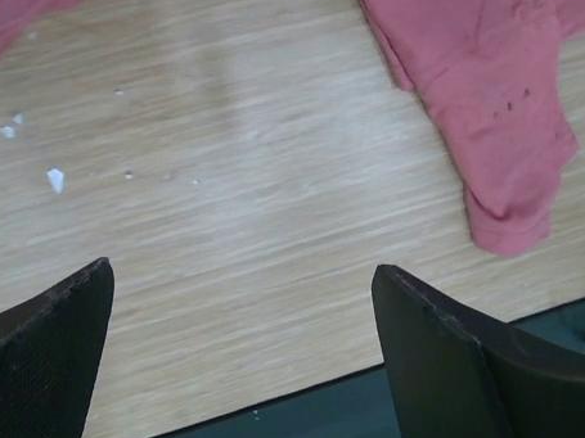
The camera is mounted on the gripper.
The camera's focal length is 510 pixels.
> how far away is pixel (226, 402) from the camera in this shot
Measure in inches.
16.1 in
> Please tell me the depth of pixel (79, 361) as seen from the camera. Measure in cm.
11.3 cm
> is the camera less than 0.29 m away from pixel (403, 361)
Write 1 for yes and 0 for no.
1
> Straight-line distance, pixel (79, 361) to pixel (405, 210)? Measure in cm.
31.2 cm
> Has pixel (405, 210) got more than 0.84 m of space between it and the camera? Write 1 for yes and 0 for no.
0
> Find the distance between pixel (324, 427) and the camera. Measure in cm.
43.7 cm
